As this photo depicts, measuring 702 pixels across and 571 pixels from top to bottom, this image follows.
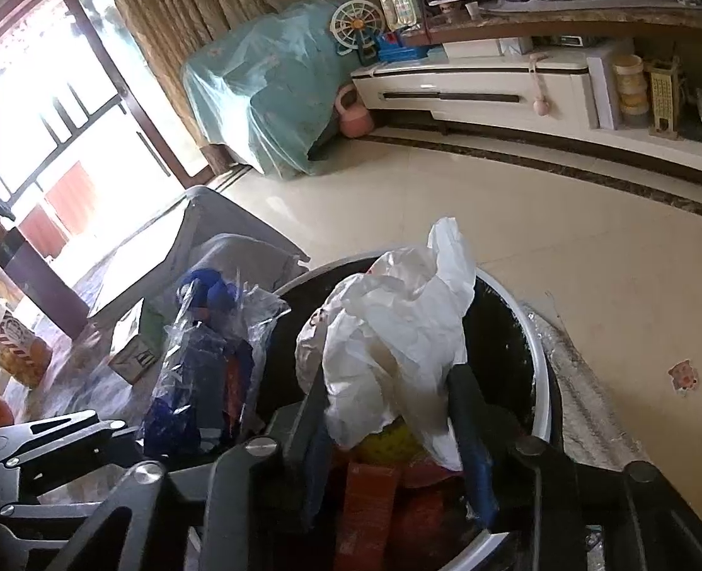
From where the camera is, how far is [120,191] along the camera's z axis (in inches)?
110.60

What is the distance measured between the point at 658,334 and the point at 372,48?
4.816ft

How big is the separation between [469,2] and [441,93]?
342 mm

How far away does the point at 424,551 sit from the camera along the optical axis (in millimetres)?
173

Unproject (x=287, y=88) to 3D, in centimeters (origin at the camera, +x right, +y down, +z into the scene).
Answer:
(-28.1, -81.1, 146.1)

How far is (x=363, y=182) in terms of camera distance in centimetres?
133.2

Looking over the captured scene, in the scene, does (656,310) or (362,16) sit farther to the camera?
(362,16)

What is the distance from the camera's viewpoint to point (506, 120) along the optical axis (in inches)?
40.26

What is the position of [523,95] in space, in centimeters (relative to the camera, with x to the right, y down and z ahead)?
(46.5, -52.2, 90.0)

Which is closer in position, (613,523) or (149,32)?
(613,523)

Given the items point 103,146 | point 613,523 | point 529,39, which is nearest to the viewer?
point 613,523

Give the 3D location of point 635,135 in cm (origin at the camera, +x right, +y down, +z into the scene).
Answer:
(67.7, -36.1, 70.0)

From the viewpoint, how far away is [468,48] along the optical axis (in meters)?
0.98

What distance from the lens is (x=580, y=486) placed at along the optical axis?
0.205 ft

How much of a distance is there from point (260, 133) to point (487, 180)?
96.9 centimetres

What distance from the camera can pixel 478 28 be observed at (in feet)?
2.87

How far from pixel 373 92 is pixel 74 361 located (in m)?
1.45

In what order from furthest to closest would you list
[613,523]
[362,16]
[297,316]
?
[362,16] > [297,316] > [613,523]

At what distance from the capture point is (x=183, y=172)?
2.31 metres

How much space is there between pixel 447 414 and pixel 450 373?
0.01m

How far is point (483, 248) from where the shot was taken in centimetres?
85.3

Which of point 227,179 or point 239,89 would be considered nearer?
point 239,89

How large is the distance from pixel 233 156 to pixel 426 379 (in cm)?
232.8
